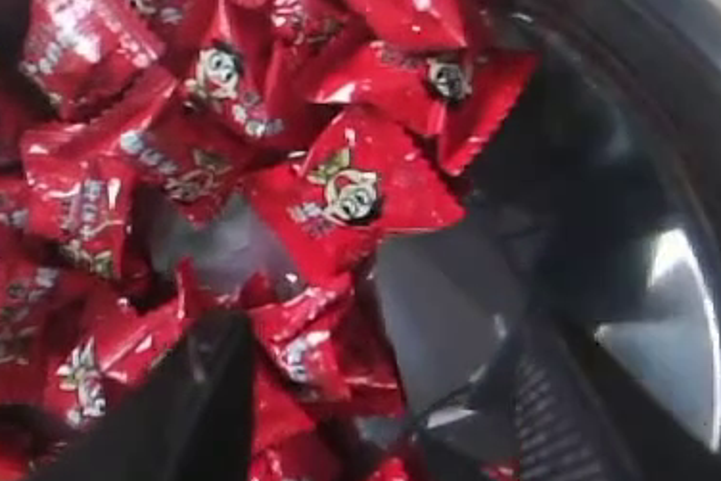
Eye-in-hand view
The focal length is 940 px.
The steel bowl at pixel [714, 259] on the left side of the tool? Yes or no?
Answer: no
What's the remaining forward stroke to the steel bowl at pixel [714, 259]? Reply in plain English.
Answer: The remaining forward travel before the fingers are even with the steel bowl at pixel [714, 259] is 7.0 centimetres.
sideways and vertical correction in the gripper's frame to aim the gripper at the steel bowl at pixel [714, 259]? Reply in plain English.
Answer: Aligning the claw with the steel bowl at pixel [714, 259] in the tool frame takes 6.7 centimetres to the right and 2.2 centimetres down.
